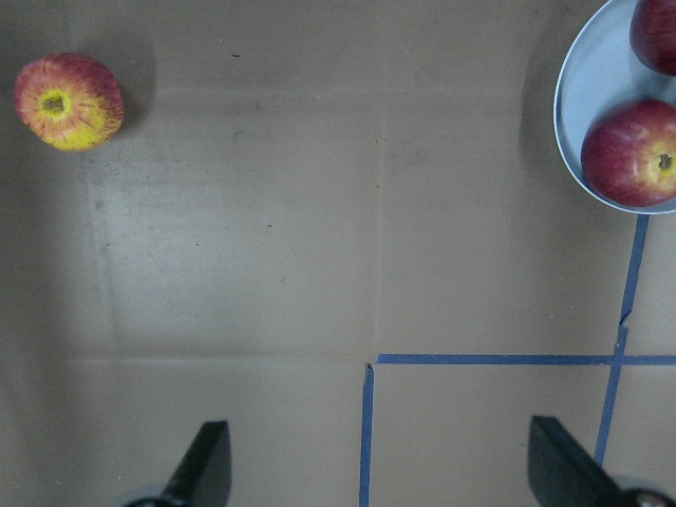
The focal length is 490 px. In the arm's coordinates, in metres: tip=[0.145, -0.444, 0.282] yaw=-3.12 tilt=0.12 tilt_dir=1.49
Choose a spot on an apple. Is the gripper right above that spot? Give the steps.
Apple: pixel (67, 94)
Where the gripper would land: (358, 252)
Error right in the image ≈ -0.203 m
Error up in the image ≈ 0.131 m
Image right, in the arm's axes = (cos(yaw), sin(yaw)) = (cos(-3.12), sin(-3.12)) = (-1.000, -0.022)
Image up, in the arm's axes = (-sin(yaw), cos(yaw)) = (0.022, -1.000)
Move = error right × image right + error up × image up = -0.203 × (-1.000, -0.022) + 0.131 × (0.022, -1.000) = (0.206, -0.127) m
New position = tip + move = (0.145, -0.444) + (0.206, -0.127) = (0.351, -0.571) m
Distance to move = √(0.206² + (-0.127)²) = 0.242 m
Lined up (within 0.02 m)? 0.242 ≥ 0.02, so no
